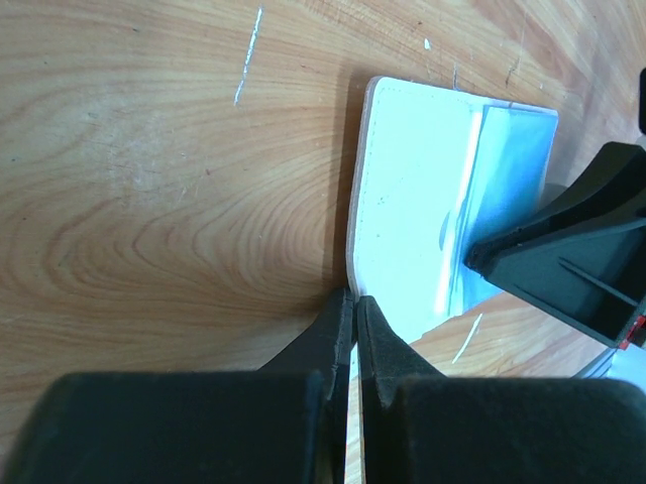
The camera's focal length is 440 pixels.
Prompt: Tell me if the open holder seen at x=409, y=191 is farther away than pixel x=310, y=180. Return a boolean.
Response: true

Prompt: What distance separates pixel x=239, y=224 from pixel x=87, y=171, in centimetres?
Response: 3.8 centimetres

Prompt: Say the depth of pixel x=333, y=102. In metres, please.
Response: 0.125 metres

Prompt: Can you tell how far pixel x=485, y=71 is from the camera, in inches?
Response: 6.9 inches

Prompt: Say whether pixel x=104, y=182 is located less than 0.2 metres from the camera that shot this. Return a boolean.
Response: true

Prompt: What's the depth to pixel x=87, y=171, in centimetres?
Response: 8.8 centimetres

